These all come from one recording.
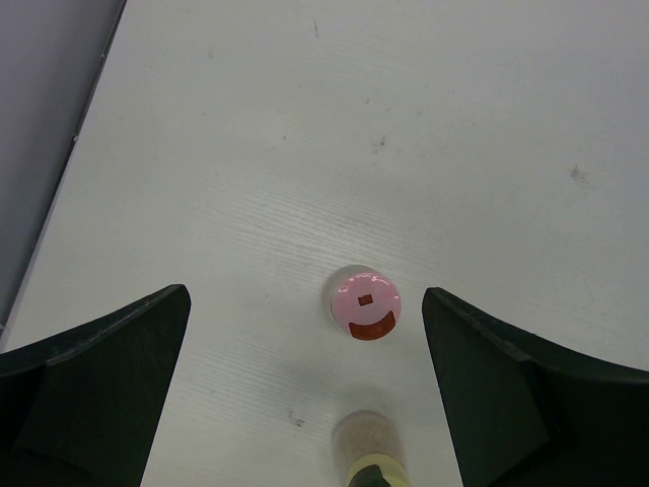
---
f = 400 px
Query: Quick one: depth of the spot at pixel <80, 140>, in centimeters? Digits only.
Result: 38.5
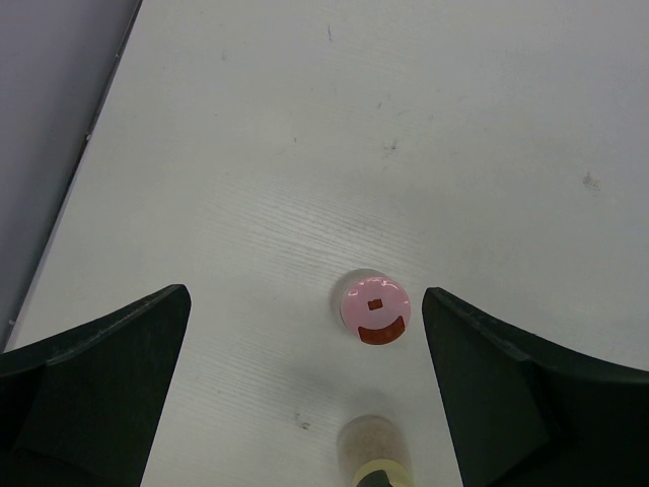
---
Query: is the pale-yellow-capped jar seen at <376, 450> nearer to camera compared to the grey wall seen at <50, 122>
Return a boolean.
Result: true
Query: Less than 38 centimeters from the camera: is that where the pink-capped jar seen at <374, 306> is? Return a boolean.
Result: true
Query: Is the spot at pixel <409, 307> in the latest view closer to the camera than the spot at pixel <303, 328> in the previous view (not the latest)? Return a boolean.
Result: true
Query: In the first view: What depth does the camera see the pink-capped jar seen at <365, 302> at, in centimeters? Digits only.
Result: 26.6
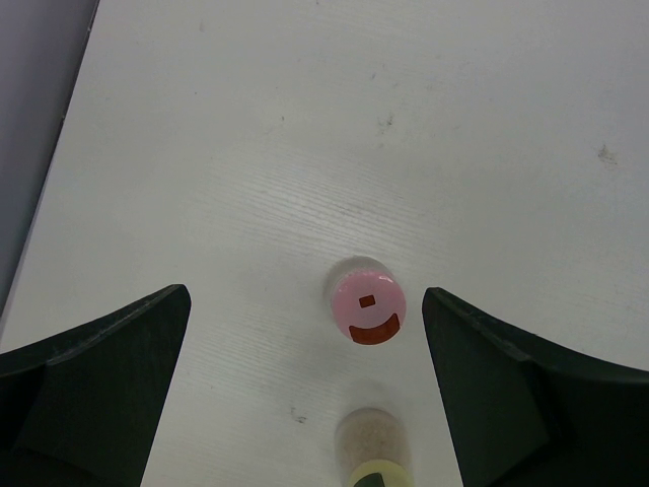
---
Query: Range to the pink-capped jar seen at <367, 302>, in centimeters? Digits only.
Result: 24.3
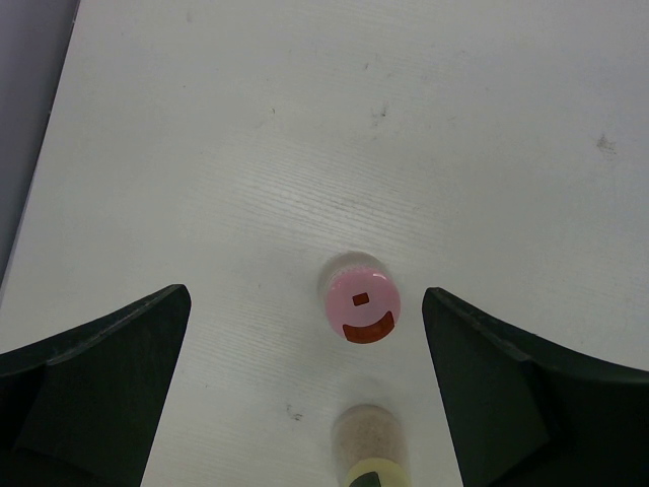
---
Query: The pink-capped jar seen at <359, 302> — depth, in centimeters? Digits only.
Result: 23.8
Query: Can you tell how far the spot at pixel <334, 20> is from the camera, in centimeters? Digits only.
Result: 34.2
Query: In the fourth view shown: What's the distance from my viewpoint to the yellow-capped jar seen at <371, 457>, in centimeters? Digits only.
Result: 27.0
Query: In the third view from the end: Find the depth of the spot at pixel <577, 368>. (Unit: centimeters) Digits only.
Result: 7.1
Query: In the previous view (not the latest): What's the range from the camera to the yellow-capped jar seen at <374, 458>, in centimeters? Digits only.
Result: 27.4
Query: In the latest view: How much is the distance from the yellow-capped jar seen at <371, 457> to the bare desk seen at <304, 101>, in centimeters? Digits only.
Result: 28.4
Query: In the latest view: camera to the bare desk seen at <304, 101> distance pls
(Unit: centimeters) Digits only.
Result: 34.4
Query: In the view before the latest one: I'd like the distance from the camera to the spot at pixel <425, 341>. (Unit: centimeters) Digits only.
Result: 34.7
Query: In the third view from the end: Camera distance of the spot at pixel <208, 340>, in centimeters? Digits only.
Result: 37.0
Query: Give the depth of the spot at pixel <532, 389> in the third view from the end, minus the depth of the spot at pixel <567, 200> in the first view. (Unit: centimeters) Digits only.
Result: -30.5
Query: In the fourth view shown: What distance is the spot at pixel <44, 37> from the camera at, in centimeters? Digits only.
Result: 36.1
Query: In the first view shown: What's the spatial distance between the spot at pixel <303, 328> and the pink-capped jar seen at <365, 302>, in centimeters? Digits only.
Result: 12.0
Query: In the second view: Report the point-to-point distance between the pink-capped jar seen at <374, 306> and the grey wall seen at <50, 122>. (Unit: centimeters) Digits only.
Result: 36.1
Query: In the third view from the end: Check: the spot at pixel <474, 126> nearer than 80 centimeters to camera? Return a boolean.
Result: true
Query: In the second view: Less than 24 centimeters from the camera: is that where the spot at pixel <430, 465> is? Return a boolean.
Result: false
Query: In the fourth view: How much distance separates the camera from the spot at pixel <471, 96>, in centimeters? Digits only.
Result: 33.9
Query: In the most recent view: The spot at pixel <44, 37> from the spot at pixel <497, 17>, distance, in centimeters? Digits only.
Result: 40.8
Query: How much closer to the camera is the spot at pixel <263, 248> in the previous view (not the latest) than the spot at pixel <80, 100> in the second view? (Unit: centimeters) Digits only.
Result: 5.6
